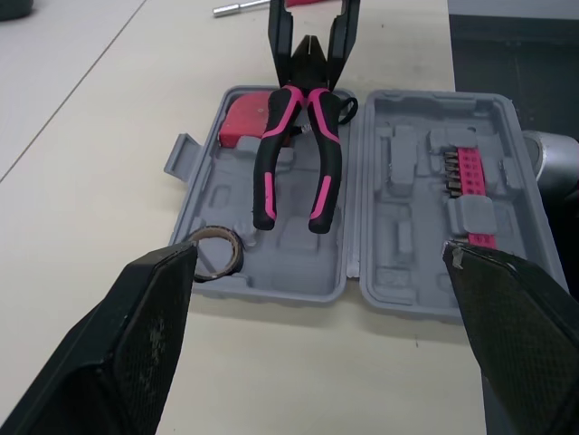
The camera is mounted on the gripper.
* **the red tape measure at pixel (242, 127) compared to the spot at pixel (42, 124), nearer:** the red tape measure at pixel (242, 127)
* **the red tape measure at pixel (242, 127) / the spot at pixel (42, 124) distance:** 0.218 m
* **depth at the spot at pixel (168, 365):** 0.074 m
